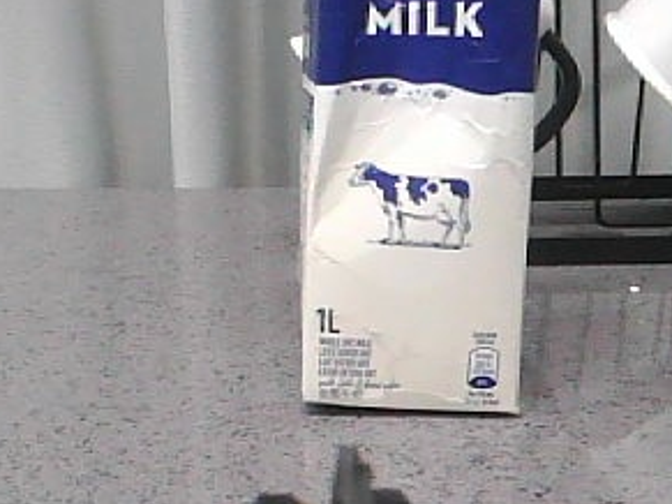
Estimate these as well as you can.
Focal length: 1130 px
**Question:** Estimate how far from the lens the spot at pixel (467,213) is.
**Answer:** 0.363m

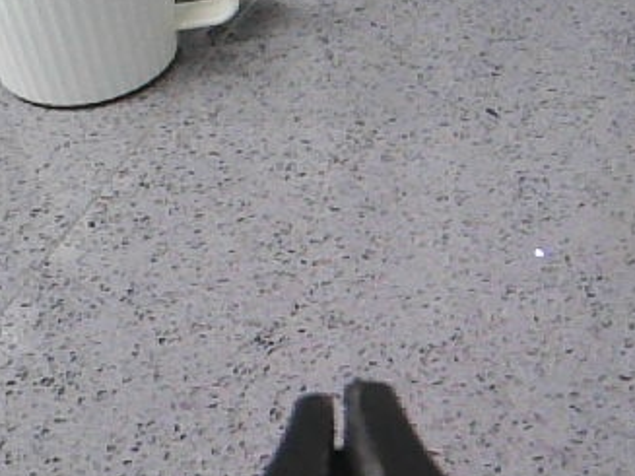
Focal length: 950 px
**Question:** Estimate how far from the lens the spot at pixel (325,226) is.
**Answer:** 0.311m

